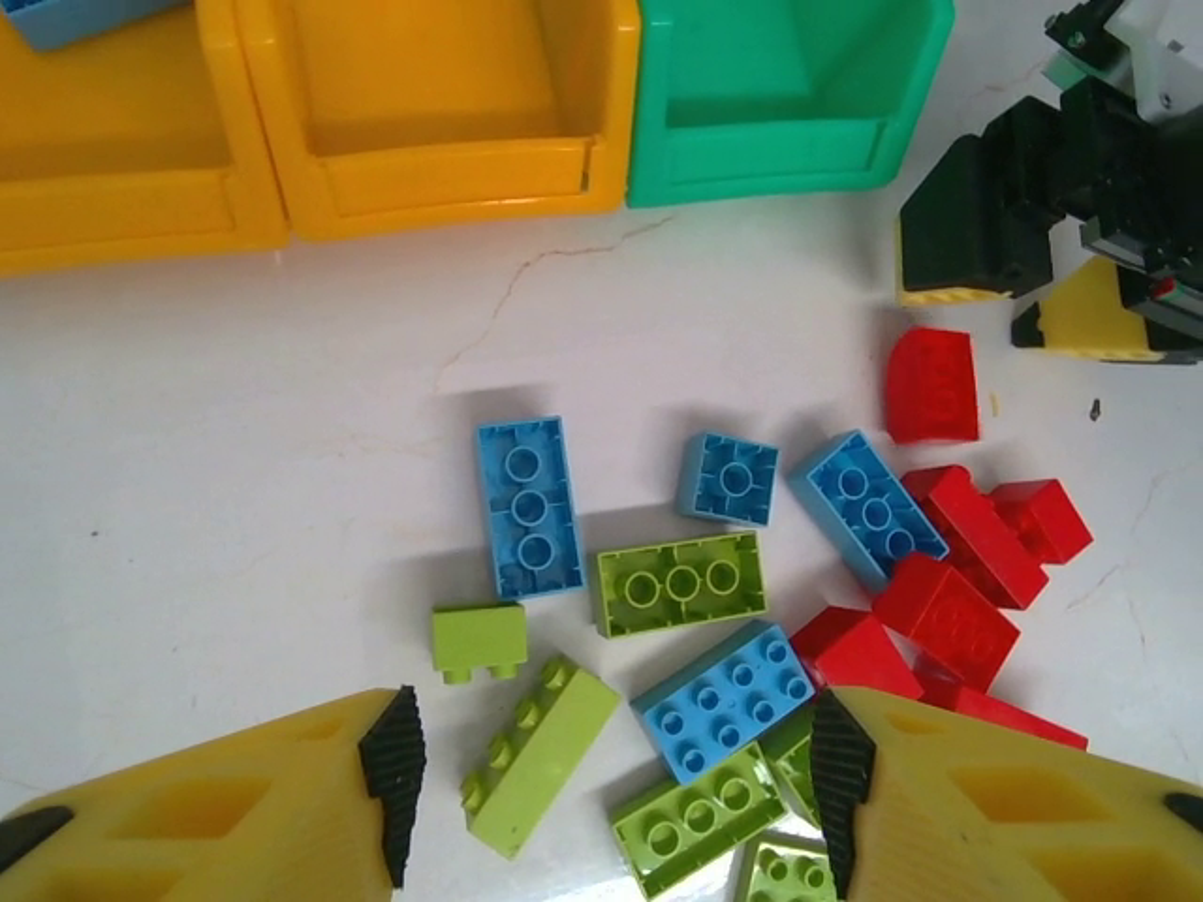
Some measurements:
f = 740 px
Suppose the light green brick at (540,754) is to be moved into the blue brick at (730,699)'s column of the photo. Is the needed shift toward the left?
no
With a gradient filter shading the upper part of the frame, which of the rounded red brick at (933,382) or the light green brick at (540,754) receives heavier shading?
the rounded red brick
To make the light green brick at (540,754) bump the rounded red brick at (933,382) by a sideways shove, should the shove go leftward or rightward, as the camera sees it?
rightward
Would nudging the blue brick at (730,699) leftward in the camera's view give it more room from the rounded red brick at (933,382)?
yes
